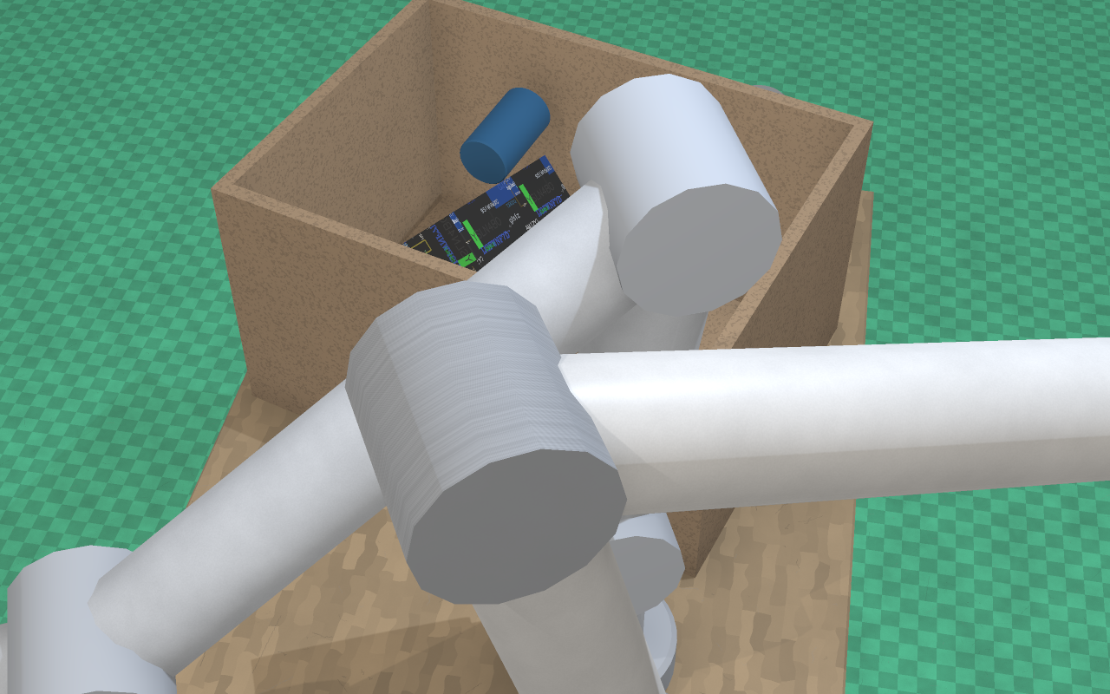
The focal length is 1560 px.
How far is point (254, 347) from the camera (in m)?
1.240
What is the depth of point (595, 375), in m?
0.618
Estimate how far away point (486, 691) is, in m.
1.088
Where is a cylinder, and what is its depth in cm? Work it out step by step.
Pixel: (505, 135)
Edges: (472, 174), (537, 95)
Size in pixels = √((537 − 472)² + (174 − 95)²) = 102 px
Real size ≈ 8.6 cm
Depth = focal length × real size / size in pixels = 1560 × 8.6 / 102 = 131.5 cm
